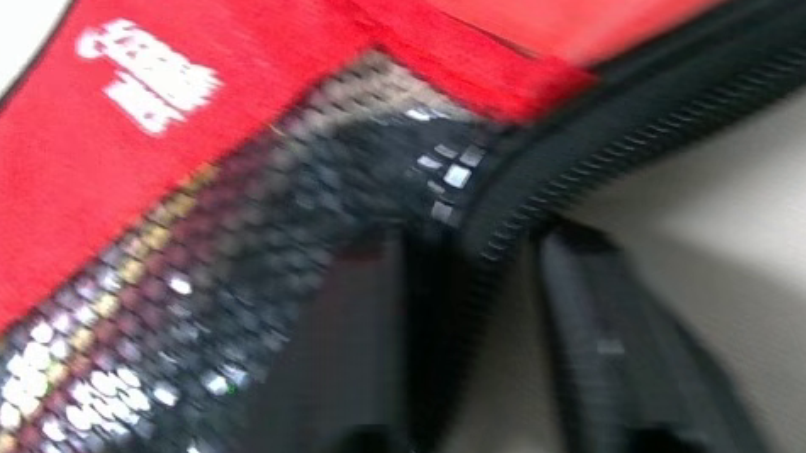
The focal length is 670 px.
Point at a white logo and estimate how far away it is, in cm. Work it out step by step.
Pixel: (160, 85)
Opposite edges: (113, 101), (166, 46)
Apparent span = sqrt((166 - 113)^2 + (101 - 46)^2) = 76 px
True span: about 1.5 cm
Distance = focal length * true span / apparent span = 670 * 1.5 / 76 = 13.2 cm
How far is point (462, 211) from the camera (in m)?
0.088
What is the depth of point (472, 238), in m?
0.087
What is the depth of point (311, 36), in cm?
11.5
